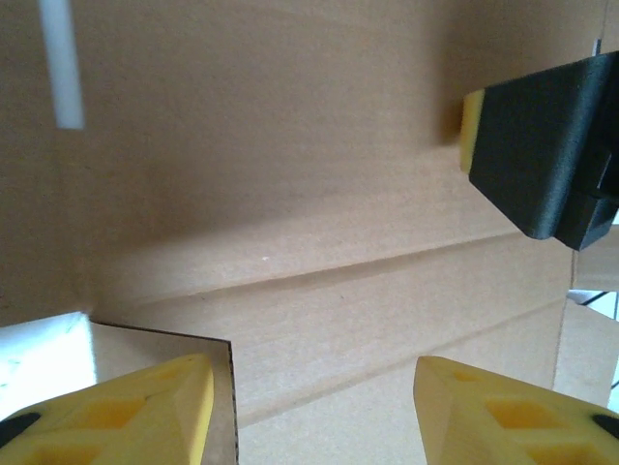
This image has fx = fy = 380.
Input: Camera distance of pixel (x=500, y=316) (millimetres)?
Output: 221 millimetres
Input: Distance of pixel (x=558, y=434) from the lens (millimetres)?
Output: 60 millimetres
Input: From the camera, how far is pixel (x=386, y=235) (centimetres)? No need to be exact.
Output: 16 centimetres
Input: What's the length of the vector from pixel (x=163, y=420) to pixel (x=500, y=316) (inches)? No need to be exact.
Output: 8 inches
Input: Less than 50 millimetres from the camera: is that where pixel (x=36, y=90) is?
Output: no
